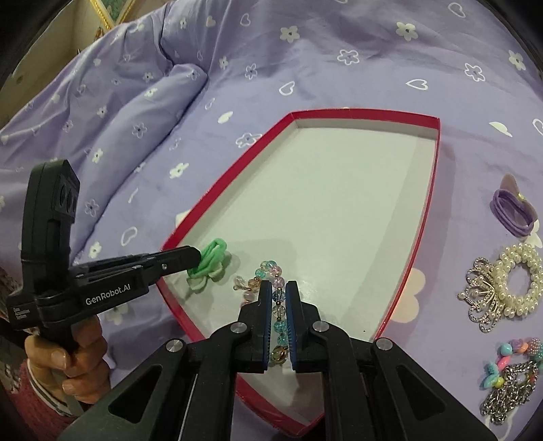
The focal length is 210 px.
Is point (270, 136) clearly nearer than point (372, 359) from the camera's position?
No

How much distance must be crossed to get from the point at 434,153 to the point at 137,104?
68.8cm

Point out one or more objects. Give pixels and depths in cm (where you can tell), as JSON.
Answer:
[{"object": "crown brooch", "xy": [482, 295]}, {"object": "green hair tie", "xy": [212, 260]}, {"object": "pastel bead bracelet", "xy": [278, 295]}, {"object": "folded quilt", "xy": [136, 112], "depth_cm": 41.9}, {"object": "shallow red-rimmed box", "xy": [367, 114], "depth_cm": 20.6}, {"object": "silver chain", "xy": [506, 397]}]

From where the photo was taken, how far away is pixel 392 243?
133 mm

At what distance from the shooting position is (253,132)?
306mm

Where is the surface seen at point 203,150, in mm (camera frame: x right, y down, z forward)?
(-132, -151, 344)

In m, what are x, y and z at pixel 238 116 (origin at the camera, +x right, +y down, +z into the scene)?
(-0.073, -0.227, 0.361)

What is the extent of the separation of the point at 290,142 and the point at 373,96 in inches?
5.81

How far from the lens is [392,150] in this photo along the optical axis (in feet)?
0.599

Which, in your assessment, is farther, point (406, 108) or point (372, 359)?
point (406, 108)

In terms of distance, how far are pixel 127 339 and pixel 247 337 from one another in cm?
19.2

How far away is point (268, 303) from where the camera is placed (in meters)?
0.095

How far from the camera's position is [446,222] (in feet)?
0.394

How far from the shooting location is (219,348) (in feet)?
0.202

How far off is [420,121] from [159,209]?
37.5cm

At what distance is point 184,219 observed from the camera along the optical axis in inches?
8.54

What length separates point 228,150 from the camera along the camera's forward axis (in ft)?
0.996

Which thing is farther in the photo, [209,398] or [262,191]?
[262,191]
